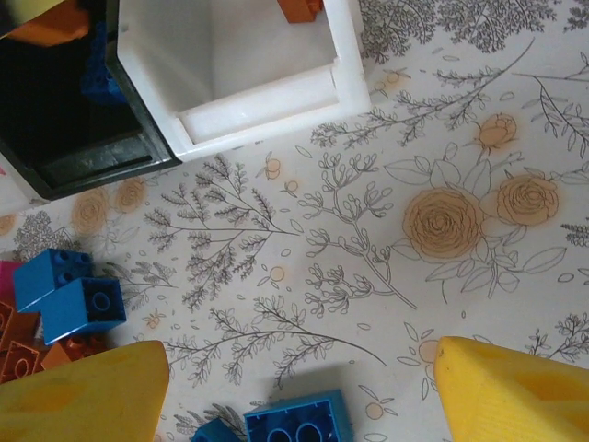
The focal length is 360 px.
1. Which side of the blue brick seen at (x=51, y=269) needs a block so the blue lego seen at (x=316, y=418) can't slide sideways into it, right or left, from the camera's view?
right
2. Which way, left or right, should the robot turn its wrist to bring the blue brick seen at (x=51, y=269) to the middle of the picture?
left
